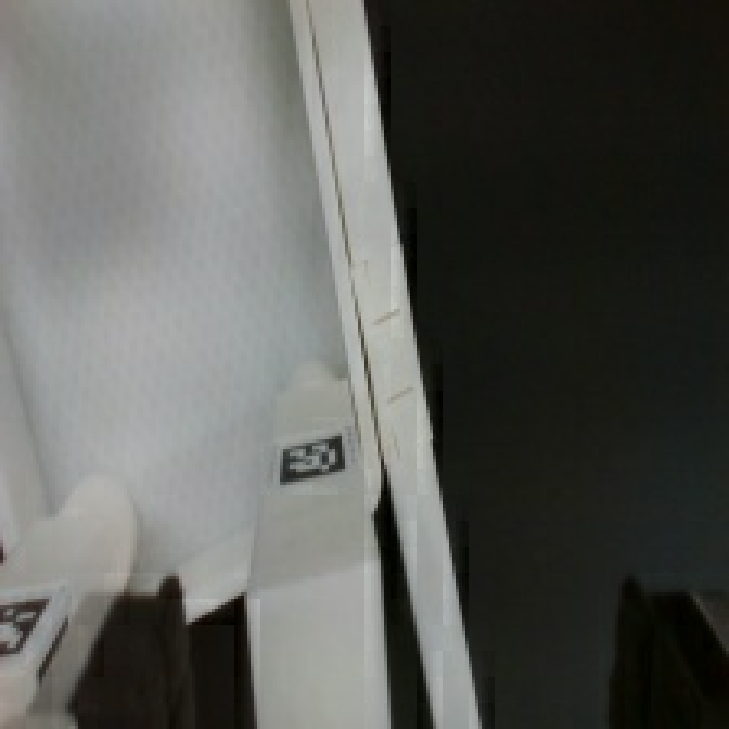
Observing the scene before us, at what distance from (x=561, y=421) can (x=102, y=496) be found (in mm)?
217

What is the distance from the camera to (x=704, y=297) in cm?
26.2

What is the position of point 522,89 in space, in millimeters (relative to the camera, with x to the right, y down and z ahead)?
(70, -70, 238)

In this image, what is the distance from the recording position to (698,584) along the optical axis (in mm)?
284

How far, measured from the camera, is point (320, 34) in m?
0.199

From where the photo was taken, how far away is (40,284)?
0.731ft

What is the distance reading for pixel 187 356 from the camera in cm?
23.3

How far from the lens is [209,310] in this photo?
23.2cm

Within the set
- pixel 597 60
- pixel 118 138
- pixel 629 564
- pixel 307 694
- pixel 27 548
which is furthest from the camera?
pixel 629 564

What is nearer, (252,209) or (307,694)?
(307,694)

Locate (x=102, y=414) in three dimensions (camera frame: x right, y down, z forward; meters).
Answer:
(-0.120, 0.014, 0.232)

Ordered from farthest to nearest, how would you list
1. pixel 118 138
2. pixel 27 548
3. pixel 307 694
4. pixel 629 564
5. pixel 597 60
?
pixel 629 564 → pixel 597 60 → pixel 118 138 → pixel 27 548 → pixel 307 694

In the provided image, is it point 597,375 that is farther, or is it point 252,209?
point 597,375

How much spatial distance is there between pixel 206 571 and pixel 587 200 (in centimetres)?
20.3

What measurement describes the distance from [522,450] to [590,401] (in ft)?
0.123

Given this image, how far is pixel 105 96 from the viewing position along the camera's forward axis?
216mm

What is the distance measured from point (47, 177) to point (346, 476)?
6.22 inches

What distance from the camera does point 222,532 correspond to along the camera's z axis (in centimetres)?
24.5

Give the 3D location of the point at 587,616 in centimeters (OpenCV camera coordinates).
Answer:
(11.7, 7.8, 27.7)

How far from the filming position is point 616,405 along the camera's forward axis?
263 millimetres

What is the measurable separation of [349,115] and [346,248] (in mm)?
30

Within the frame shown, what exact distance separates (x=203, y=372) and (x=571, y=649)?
0.682ft

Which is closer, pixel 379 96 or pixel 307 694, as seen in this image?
pixel 307 694
